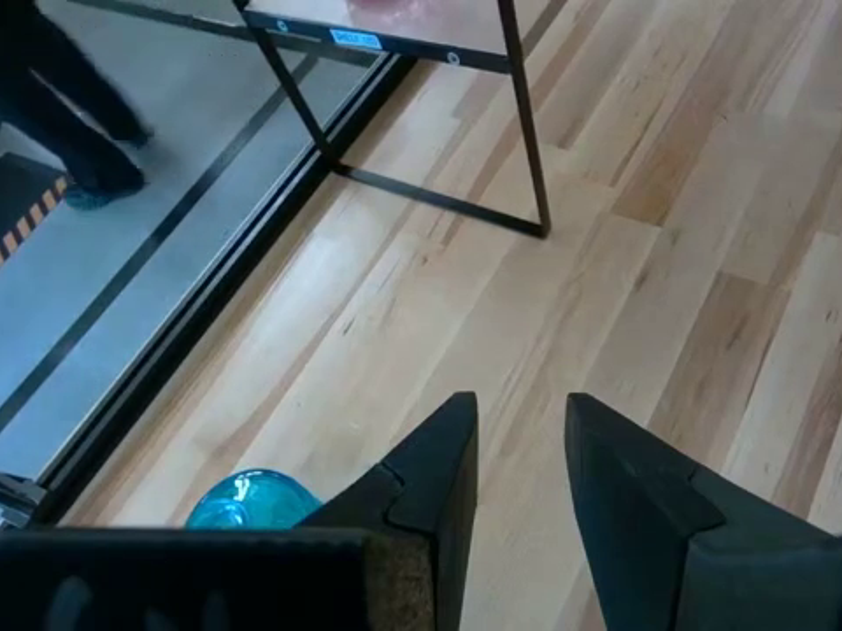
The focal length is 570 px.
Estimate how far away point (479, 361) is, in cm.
36.6
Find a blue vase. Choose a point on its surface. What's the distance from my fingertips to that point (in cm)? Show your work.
Where the fingertips would meet: pixel (530, 419), depth ≈ 11.0 cm
Blue vase: pixel (256, 500), depth ≈ 26.4 cm
Ahead = object depth - fingertip depth = 26.4 - 11.0 = 15.4 cm
Right of the fingertips ≈ -11.3 cm
Down from the fingertips ≈ 6.5 cm
Straight-line distance = √(ahead² + right² + down²) = √(15.4² + (-11.3)² + 6.5²) = 20.2 cm
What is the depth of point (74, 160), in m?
1.968
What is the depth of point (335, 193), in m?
0.471
